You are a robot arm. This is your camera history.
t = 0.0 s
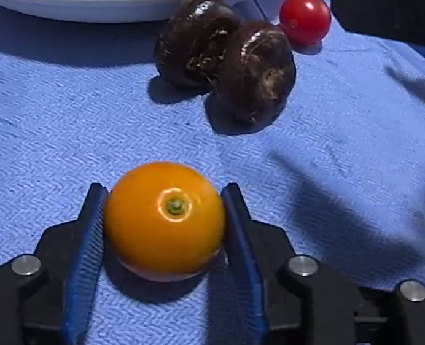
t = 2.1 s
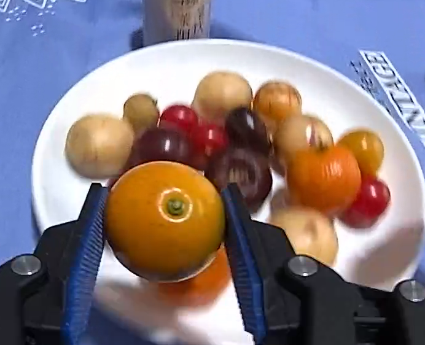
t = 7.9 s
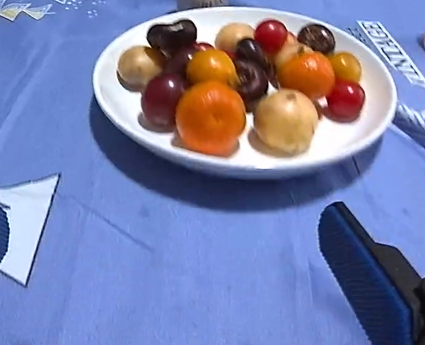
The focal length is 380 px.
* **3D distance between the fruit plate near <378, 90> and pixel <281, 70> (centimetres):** 9
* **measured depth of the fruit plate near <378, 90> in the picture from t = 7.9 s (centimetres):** 30
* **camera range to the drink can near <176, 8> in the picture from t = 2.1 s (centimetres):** 30
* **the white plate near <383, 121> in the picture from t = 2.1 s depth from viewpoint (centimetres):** 27
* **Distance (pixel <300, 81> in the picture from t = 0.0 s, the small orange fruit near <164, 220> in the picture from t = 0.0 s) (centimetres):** 12
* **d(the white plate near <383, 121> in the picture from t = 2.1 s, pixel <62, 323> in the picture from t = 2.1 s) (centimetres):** 27
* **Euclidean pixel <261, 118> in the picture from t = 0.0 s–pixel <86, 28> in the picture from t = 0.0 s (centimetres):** 11
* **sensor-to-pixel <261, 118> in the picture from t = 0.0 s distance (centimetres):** 16
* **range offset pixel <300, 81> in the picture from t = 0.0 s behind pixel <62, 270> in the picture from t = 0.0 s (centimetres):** 11
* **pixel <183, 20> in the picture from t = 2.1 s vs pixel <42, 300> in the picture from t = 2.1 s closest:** pixel <42, 300> in the picture from t = 2.1 s
